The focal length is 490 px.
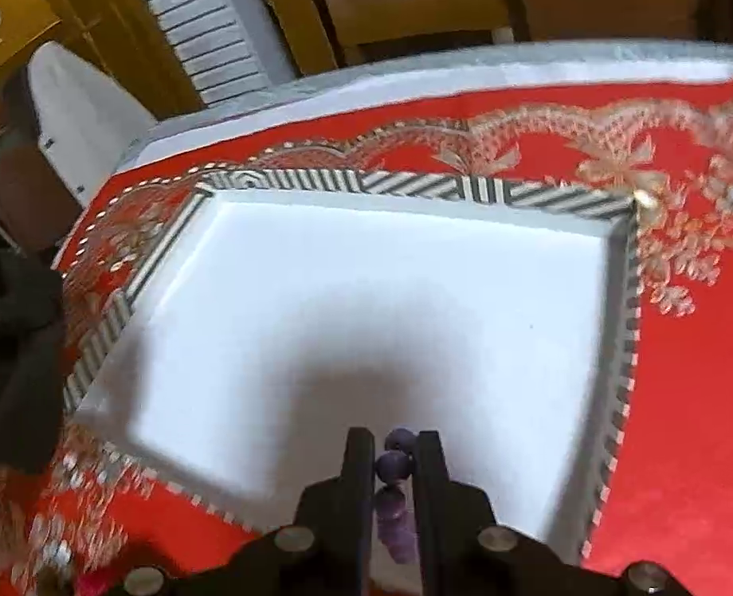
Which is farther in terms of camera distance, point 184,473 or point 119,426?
point 119,426

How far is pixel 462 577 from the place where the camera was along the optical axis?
2.85 inches

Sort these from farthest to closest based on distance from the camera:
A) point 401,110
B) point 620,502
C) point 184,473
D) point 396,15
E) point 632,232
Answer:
point 396,15 → point 401,110 → point 184,473 → point 632,232 → point 620,502

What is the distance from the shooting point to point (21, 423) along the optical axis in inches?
5.58

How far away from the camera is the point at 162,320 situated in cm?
34.0

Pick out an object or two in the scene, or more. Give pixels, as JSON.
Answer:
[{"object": "purple bead bracelet", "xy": [393, 465]}]

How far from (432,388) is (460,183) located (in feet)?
0.411

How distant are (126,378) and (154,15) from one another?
944mm

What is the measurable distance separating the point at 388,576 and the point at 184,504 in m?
0.128

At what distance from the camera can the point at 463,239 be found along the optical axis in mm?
297

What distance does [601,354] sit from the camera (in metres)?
0.229

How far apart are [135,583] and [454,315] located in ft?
0.743

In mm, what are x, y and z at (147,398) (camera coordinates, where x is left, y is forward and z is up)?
(147, 300, -66)

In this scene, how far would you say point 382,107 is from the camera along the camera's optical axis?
431 mm

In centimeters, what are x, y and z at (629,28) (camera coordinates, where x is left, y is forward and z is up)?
(-43.6, 64.3, 46.1)

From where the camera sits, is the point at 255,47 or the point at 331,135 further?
the point at 255,47

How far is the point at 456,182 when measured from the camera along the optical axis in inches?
11.37

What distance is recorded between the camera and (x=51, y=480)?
28.8 centimetres
